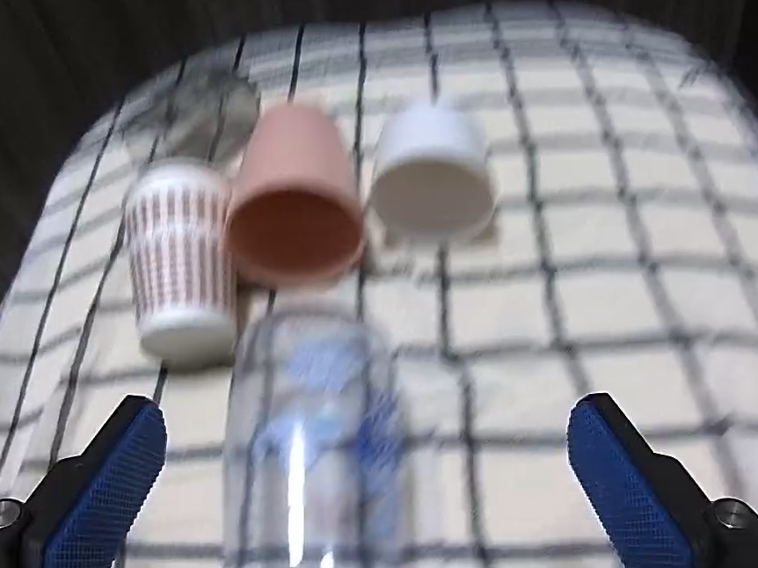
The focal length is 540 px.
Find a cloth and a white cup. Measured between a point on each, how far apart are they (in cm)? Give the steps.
Cloth: pixel (623, 307), depth ≈ 26.0 cm
White cup: pixel (433, 180), depth ≈ 27.8 cm
Gap across the image ≈ 11.9 cm
Depth gap = 27.8 - 26.0 = 1.8 cm
Distance = sqrt(gap across the image^2 + depth gap^2) = sqrt(11.9^2 + 1.8^2) = 12.0 cm
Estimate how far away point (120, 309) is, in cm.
31.7
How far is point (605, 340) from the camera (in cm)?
25.1
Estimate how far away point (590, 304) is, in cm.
26.6
